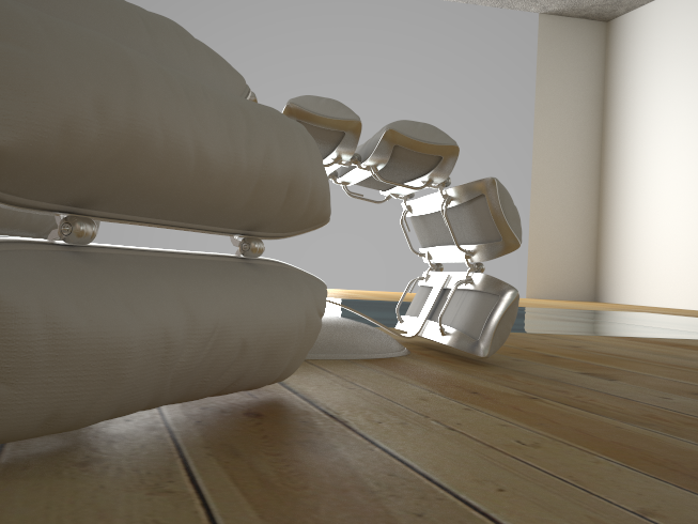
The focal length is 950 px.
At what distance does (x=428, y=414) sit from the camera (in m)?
0.95

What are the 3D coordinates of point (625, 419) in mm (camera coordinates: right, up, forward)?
(286, -163, 987)

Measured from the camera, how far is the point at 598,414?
1016 millimetres

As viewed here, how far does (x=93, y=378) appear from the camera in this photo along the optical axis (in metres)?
0.63

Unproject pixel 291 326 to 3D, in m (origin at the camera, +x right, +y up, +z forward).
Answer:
(-0.06, -0.06, 0.91)

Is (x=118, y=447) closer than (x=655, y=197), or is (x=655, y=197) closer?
(x=118, y=447)

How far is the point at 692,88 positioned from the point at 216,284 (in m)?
6.90

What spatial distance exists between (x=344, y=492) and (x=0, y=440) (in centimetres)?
22

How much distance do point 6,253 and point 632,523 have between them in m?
0.41

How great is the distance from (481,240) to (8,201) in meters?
1.04

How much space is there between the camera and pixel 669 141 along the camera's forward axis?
728cm

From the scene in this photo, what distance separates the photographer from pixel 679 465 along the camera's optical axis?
2.44 ft

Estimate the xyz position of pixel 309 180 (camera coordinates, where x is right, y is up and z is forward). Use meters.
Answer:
(-0.04, 0.08, 0.95)

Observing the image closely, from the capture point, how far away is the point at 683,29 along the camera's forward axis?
718 cm

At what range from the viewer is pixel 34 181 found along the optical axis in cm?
60

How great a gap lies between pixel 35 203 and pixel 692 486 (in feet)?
1.61

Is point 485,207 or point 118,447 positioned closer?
point 118,447

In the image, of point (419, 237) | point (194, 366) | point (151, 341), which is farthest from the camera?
point (419, 237)

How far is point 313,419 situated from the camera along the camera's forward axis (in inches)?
34.4

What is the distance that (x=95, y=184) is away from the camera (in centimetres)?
65

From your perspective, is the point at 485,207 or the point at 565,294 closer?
the point at 485,207

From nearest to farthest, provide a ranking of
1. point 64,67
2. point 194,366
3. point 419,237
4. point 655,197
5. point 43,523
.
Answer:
point 43,523 < point 64,67 < point 194,366 < point 419,237 < point 655,197

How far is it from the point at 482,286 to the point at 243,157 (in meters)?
0.81
